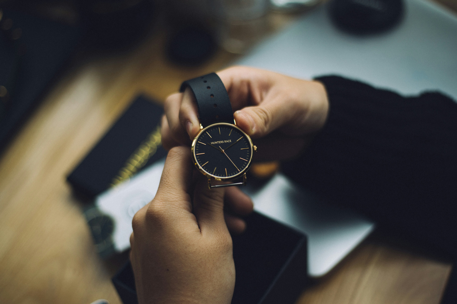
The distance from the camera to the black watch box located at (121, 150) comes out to 15.5 inches.
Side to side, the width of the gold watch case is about 1.5 inches.
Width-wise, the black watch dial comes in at 1.4 inches.
